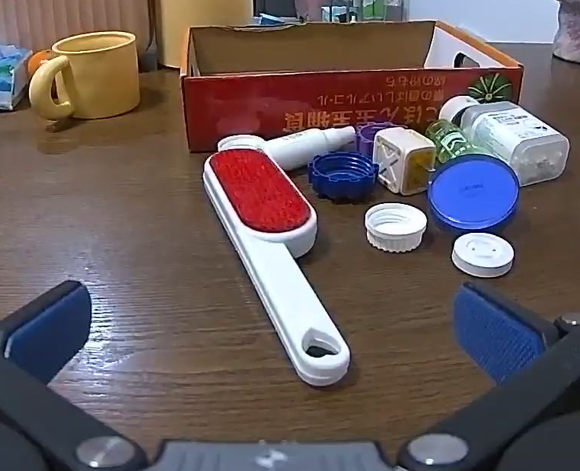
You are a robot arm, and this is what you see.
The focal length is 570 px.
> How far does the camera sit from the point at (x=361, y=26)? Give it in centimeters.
Approximately 67.6 cm.
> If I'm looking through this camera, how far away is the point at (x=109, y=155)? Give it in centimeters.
Approximately 49.8 cm.
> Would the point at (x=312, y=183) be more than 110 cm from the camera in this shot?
No.
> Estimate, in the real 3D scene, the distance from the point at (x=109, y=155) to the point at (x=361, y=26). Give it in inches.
Approximately 14.4 in.
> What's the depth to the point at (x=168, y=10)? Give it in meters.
Approximately 0.693 m.
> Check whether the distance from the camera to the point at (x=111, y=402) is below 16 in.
Yes.
